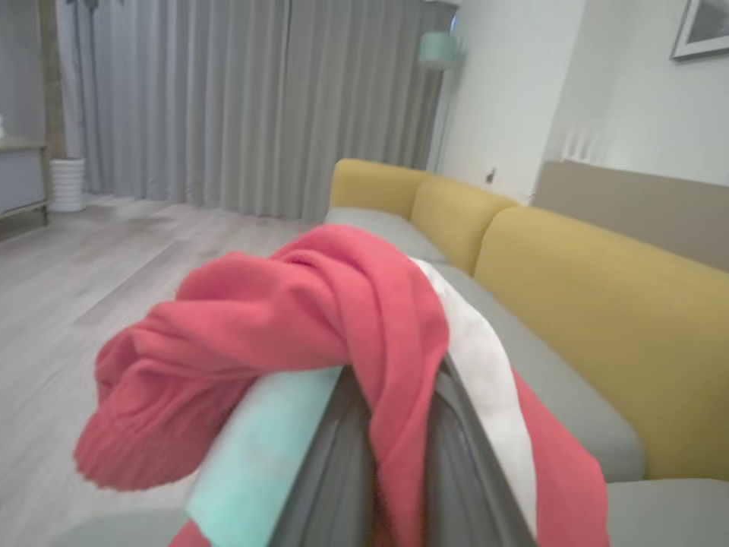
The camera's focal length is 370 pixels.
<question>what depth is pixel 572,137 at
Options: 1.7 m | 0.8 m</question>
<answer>1.7 m</answer>
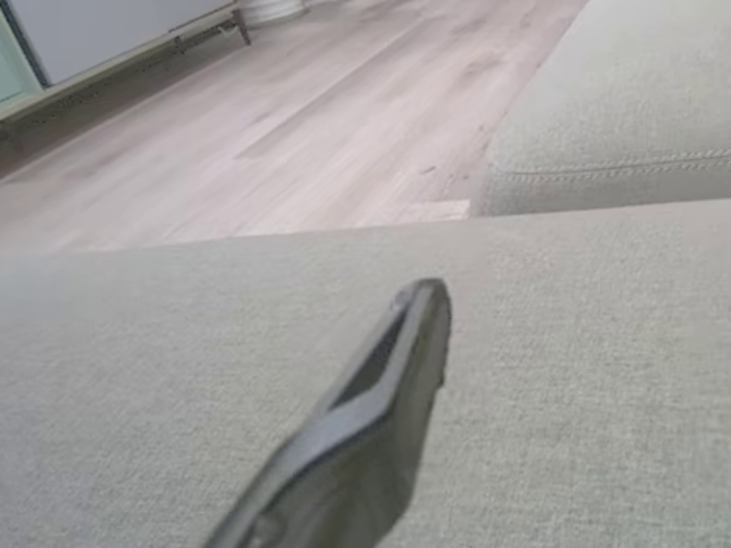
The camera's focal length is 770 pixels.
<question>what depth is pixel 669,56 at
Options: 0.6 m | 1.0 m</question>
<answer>0.6 m</answer>
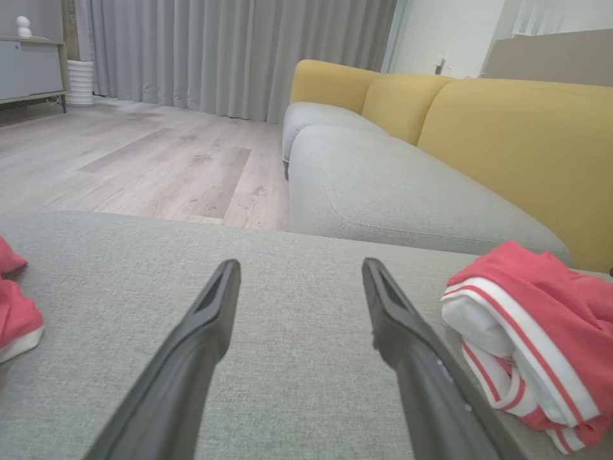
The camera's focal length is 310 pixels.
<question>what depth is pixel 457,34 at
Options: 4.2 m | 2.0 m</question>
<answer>2.0 m</answer>
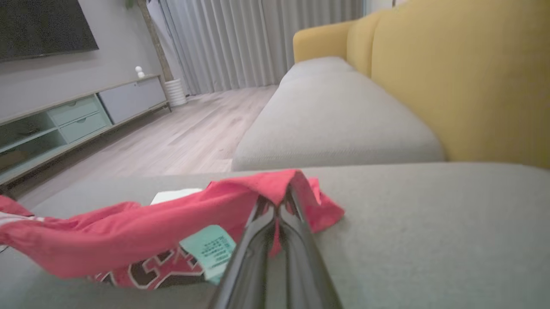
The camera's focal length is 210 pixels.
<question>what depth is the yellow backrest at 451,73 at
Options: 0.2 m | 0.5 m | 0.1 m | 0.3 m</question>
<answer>0.5 m</answer>
